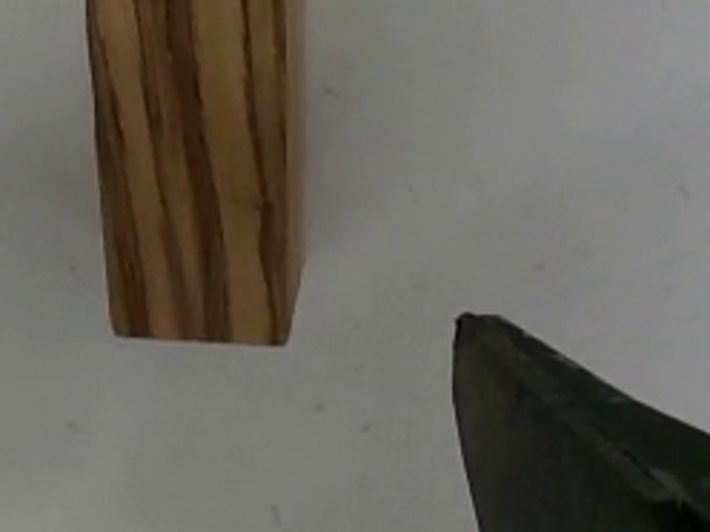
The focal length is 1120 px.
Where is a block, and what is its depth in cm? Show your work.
Location: (190, 27)
Endpoints: (98, 145), (299, 145)
Apparent size = 299 − 98 = 201 px
Physical size ≈ 3.0 cm
Distance = focal length × physical size ÷ apparent size = 1120 × 3.0 ÷ 201 = 16.7 cm
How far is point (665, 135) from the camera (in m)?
0.185
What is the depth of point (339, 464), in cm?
22.4
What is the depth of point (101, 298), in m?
0.217
